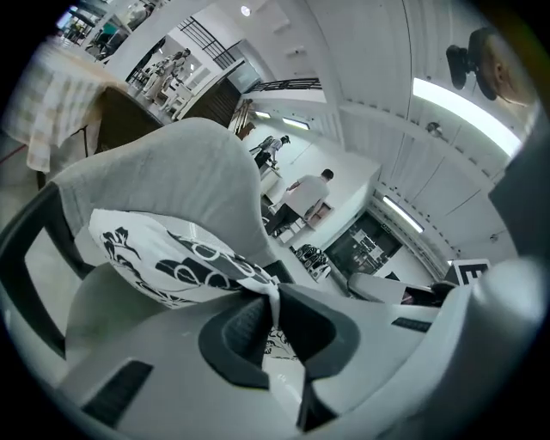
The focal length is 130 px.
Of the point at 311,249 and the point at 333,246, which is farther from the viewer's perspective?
the point at 333,246

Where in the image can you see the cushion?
[163,258]

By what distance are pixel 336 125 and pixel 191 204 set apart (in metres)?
3.346

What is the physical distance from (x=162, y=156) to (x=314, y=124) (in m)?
3.960

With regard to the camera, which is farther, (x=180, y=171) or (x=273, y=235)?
(x=273, y=235)

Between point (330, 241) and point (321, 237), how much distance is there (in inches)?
59.26

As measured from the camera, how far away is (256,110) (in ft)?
14.373

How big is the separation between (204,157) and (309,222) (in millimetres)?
2493

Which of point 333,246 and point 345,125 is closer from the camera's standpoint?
point 345,125

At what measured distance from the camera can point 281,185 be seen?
10.637 feet

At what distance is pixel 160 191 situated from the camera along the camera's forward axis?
0.221m

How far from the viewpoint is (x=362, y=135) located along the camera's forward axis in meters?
2.031

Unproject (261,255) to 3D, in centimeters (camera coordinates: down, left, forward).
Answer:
(10.8, 3.4, 35.8)

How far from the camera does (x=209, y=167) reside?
0.280 metres

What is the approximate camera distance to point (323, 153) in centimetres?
294.3

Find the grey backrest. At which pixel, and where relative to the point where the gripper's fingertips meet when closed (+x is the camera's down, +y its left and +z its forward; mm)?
(173,172), offset (-148, 218, 114)

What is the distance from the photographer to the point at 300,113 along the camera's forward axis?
3010 mm

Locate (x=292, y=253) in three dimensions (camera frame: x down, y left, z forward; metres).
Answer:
(0.760, -0.398, 2.628)

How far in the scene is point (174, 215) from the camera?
0.282 meters
